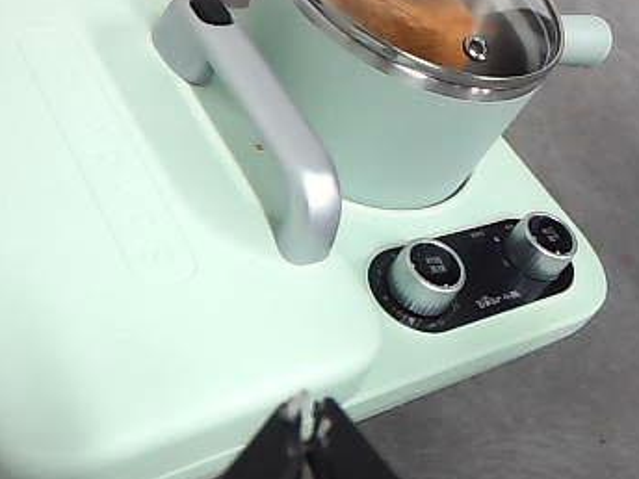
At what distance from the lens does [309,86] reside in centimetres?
39.5

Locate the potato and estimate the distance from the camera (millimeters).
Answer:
[396, 2], 421 millimeters

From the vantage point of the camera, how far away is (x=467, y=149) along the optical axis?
1.374 ft

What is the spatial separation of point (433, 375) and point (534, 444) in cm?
10.3

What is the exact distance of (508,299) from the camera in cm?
42.0

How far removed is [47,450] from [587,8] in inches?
28.00

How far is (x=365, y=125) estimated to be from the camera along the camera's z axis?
0.39 metres

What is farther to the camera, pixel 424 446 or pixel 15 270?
pixel 424 446

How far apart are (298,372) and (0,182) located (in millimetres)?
135

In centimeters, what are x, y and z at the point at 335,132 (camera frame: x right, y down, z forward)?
(0.8, -5.1, 40.1)

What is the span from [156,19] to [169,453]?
0.751 feet

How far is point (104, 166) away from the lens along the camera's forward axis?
347 mm

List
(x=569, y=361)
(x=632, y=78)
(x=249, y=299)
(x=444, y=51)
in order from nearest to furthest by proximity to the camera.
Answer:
(x=249, y=299) → (x=444, y=51) → (x=569, y=361) → (x=632, y=78)

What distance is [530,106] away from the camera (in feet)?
2.18

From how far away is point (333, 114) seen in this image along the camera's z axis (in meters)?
0.40

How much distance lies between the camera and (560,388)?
483 millimetres

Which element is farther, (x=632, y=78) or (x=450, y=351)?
(x=632, y=78)

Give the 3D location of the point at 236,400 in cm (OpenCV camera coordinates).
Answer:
(-2.9, 5.7, 30.0)
